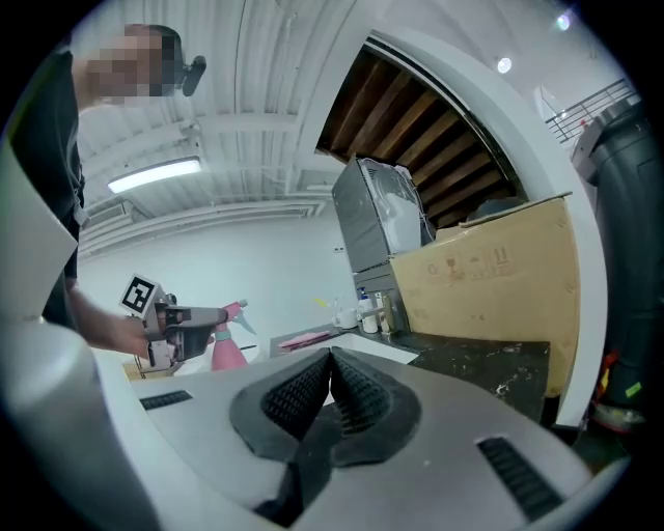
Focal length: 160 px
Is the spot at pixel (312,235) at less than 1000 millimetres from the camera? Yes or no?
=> No.
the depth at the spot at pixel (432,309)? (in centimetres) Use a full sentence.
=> In this image, the depth of the spot at pixel (432,309) is roughly 43 centimetres.
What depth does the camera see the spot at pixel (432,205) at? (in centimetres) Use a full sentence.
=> The z-distance from the camera to the spot at pixel (432,205) is 197 centimetres.
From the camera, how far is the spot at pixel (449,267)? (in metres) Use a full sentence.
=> The distance between the lens and the spot at pixel (449,267) is 0.34 metres.
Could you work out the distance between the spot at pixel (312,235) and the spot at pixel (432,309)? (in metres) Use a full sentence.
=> Measured in 3D, the distance from the spot at pixel (312,235) to the spot at pixel (432,309) is 2.63 metres.
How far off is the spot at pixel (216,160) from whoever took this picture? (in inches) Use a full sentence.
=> The range from the camera to the spot at pixel (216,160) is 56 inches.
